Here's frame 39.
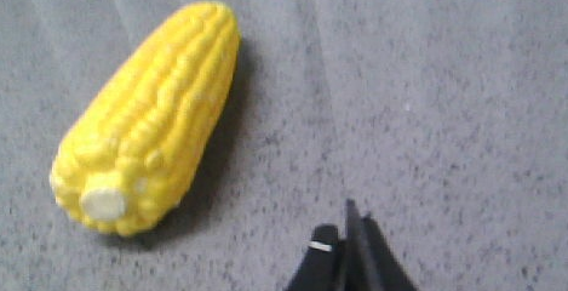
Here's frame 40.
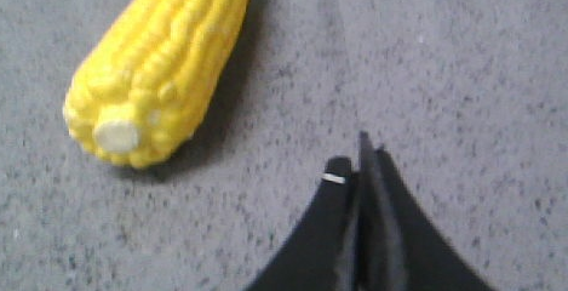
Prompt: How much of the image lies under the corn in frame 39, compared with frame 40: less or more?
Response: less

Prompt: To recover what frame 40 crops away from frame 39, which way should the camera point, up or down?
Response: up

